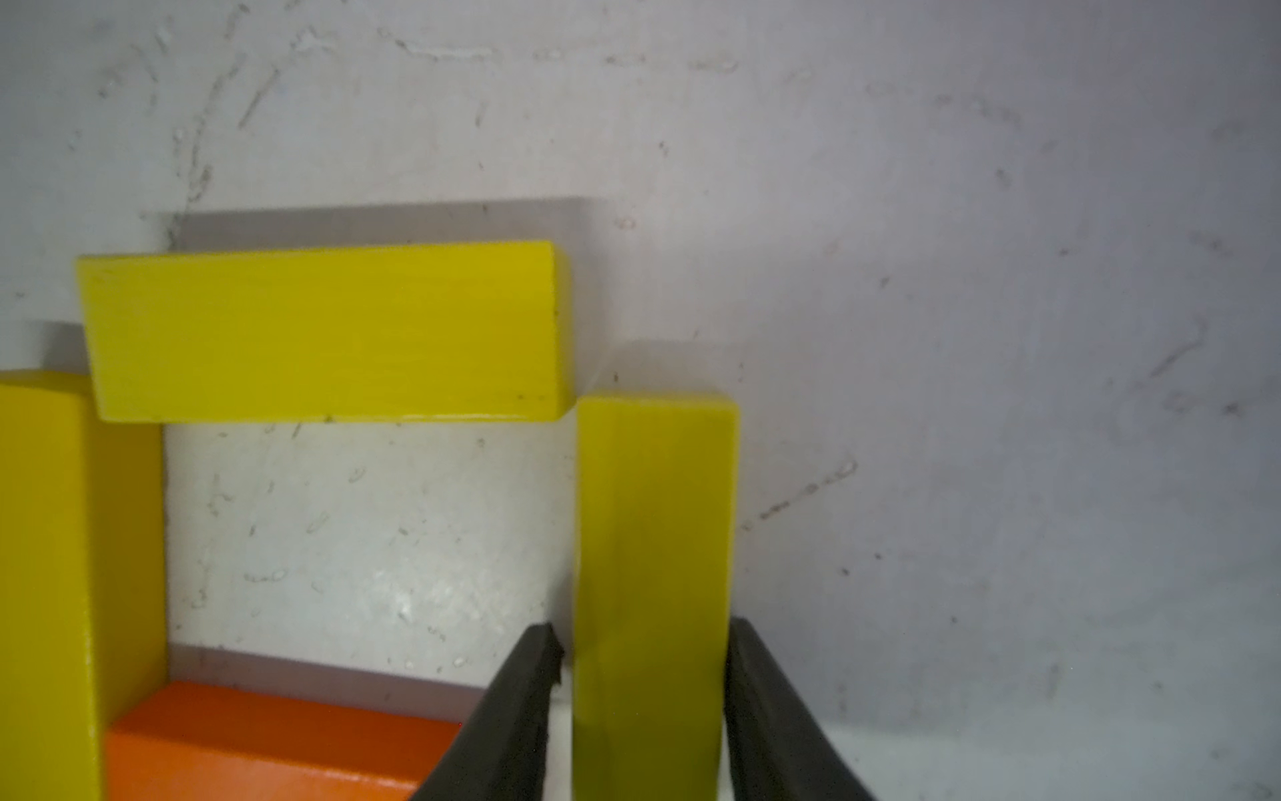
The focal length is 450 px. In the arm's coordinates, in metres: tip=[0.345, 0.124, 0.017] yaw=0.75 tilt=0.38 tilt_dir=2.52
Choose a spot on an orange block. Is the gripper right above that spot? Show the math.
Orange block: at (278, 742)
Where the gripper would land: (636, 651)
Gap right in the image ≈ -0.075 m
Gap up in the image ≈ -0.018 m
Image right, in the arm's axes = (cos(yaw), sin(yaw)) = (cos(0.75), sin(0.75)) = (0.732, 0.682)
Image up, in the arm's axes = (-sin(yaw), cos(yaw)) = (-0.682, 0.732)
Move = gap right · image right + gap up · image up = -0.075 · (0.732, 0.682) + (-0.018) · (-0.682, 0.732) = (-0.043, -0.064) m
Goal = tip + move = (0.345, 0.124) + (-0.043, -0.064) = (0.302, 0.060) m
Distance to move = √((-0.043)² + (-0.064)²) = 0.077 m
Lined up (within 0.02 m)? 0.077 ≥ 0.02, so no
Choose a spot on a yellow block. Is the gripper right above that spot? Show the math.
Yellow block: at (655, 528)
Where the gripper would land: (636, 651)
Gap right in the image ≈ 0.005 m
Gap up in the image ≈ 0.030 m
Image right, in the arm's axes = (cos(yaw), sin(yaw)) = (cos(0.75), sin(0.75)) = (0.732, 0.682)
Image up, in the arm's axes = (-sin(yaw), cos(yaw)) = (-0.682, 0.732)
Move = gap right · image right + gap up · image up = 0.005 · (0.732, 0.682) + 0.030 · (-0.682, 0.732) = (-0.017, 0.025) m
Goal = tip + move = (0.345, 0.124) + (-0.017, 0.025) = (0.328, 0.149) m
Distance to move = √((-0.017)² + 0.025²) = 0.030 m
Lined up (within 0.02 m)? 0.030 ≥ 0.02, so no
